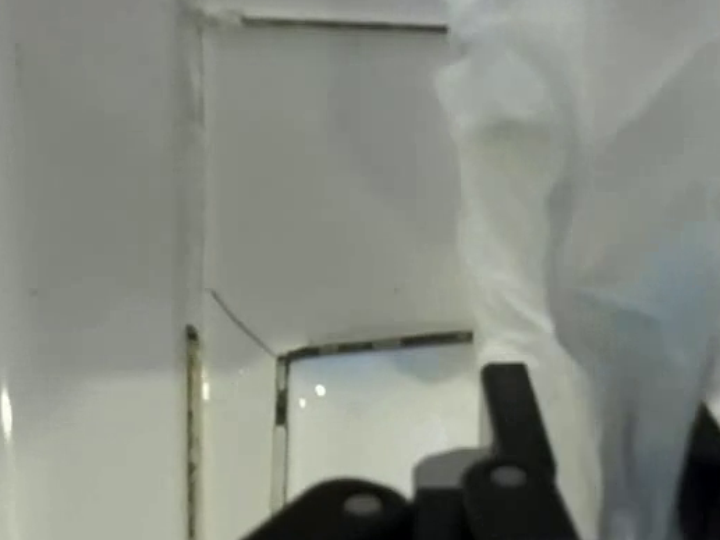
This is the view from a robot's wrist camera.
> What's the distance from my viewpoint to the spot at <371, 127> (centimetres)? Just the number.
17.5
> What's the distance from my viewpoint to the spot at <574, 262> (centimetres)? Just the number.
15.1
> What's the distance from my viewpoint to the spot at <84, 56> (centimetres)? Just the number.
15.5
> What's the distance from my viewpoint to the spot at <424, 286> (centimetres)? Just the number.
18.8
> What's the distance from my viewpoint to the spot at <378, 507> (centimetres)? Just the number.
11.8
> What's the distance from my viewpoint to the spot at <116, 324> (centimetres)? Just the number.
17.1
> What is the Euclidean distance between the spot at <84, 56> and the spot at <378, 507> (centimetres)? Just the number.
8.3
